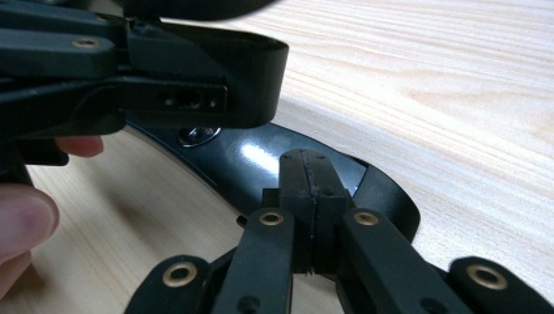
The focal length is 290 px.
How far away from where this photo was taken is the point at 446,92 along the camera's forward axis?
15.5 centimetres

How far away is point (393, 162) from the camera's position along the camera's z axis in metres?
0.133

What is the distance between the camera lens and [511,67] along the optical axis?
6.21 inches

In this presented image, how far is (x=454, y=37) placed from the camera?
18.3cm

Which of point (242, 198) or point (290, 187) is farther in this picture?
point (242, 198)

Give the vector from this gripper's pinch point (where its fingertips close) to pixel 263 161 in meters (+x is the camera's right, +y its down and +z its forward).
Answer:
(-0.015, -0.004, 0.014)

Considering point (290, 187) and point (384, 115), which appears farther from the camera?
point (384, 115)

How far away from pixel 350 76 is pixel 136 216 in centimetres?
14.4

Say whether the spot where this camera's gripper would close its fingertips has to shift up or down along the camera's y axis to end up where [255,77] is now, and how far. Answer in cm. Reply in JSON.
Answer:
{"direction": "up", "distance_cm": 2.9}

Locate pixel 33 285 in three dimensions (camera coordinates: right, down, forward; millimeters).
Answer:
(-109, 58, 126)

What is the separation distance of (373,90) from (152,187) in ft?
0.440

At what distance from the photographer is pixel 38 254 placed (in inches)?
5.34

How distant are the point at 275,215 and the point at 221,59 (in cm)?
4.4

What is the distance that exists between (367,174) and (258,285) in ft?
0.251

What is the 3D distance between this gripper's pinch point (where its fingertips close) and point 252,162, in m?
0.024

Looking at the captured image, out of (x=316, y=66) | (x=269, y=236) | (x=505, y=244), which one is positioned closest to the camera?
(x=269, y=236)

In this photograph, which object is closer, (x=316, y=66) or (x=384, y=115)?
(x=384, y=115)

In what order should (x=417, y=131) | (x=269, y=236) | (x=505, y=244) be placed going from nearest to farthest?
(x=269, y=236) < (x=505, y=244) < (x=417, y=131)

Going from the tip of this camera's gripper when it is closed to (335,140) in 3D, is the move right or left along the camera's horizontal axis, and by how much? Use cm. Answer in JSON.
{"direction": "right", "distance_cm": 2.2}

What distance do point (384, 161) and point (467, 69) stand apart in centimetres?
8.3

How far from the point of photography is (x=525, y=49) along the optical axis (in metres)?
0.165

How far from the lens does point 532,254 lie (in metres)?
0.101

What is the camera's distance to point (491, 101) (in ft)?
0.478

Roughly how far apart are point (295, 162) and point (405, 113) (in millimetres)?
88

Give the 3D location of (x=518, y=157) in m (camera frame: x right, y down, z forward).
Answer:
(0.106, 0.000, 0.124)

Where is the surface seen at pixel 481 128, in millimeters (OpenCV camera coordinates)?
(99, -13, 136)

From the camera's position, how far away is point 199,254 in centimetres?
12.2
